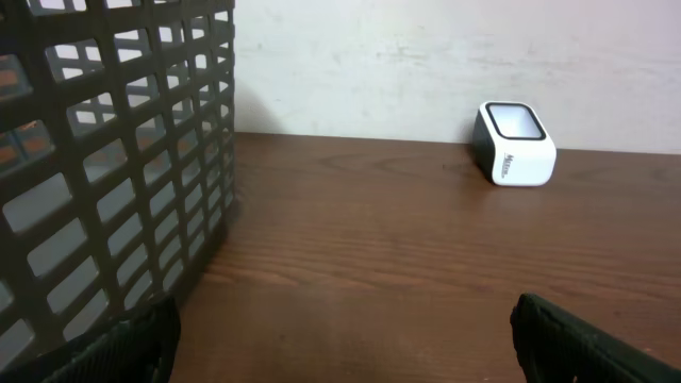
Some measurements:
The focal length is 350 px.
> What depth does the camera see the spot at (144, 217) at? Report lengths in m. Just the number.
0.204
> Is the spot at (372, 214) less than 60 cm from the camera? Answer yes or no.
Yes
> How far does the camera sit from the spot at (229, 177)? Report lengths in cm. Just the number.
34.2
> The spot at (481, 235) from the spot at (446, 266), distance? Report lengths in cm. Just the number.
7.4
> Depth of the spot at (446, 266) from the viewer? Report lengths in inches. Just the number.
13.9
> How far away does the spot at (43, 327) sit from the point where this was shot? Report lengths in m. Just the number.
0.145
